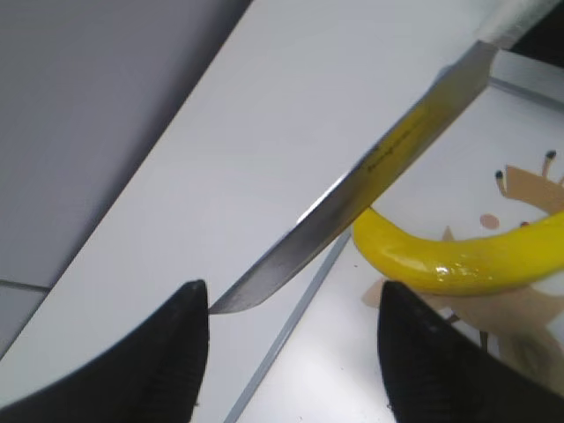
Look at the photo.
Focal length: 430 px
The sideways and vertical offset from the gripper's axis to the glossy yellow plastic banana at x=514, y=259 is 0.143 m right and 0.060 m down.
